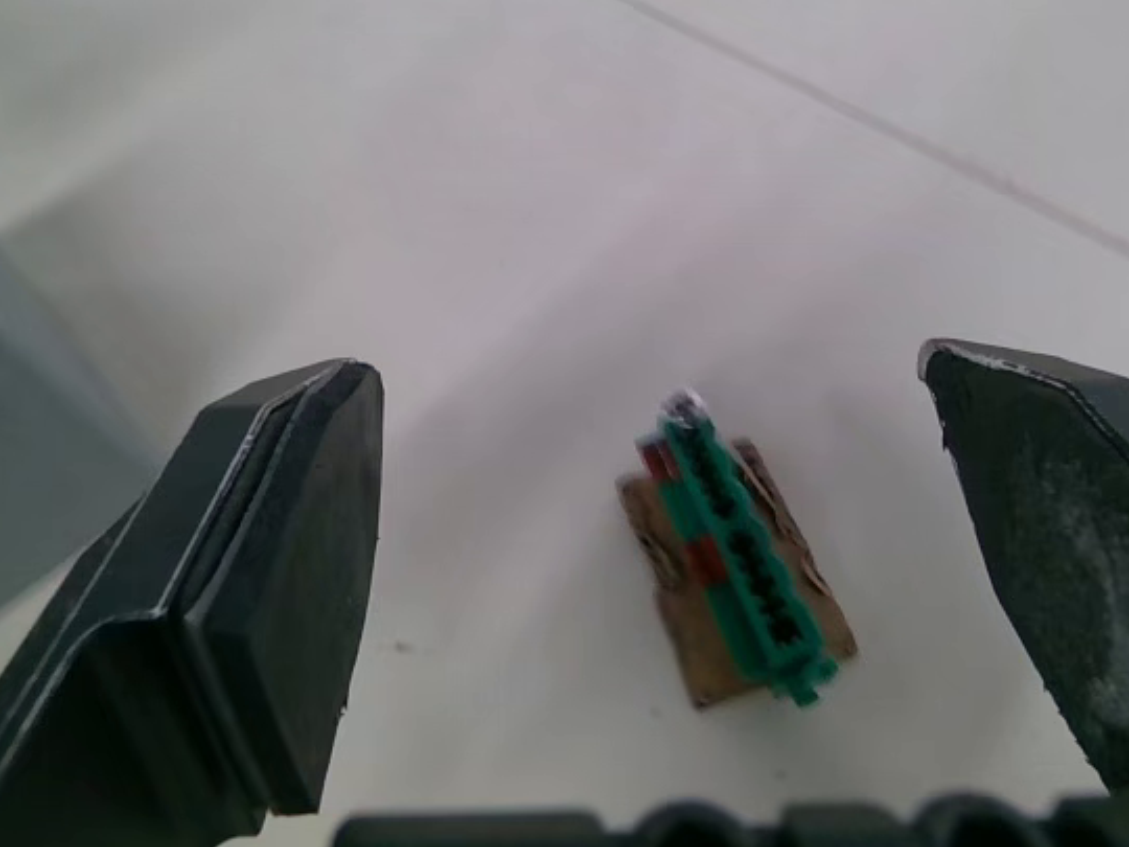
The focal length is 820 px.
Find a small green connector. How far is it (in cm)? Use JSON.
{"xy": [768, 628], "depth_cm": 12.5}
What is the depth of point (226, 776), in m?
0.063
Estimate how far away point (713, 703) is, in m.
0.130
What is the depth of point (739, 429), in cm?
15.8
